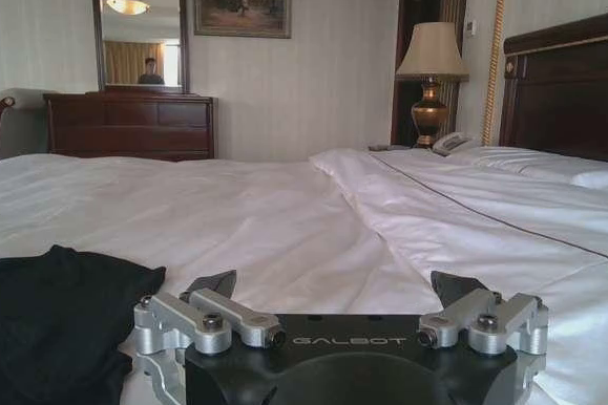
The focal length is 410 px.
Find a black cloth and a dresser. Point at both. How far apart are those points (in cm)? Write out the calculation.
Black cloth: at (58, 306), depth ≈ 47.6 cm
Dresser: at (92, 124), depth ≈ 295.3 cm
Offset across the image ≈ 143.1 cm
Depth offset = 295.3 - 47.6 = 247.7 cm
Distance = √(offset across the image² + depth offset²) = √(143.1² + 247.7²) = 286.1 cm
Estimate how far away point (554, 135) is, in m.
1.71
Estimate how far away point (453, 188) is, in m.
0.92
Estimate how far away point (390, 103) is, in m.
3.76
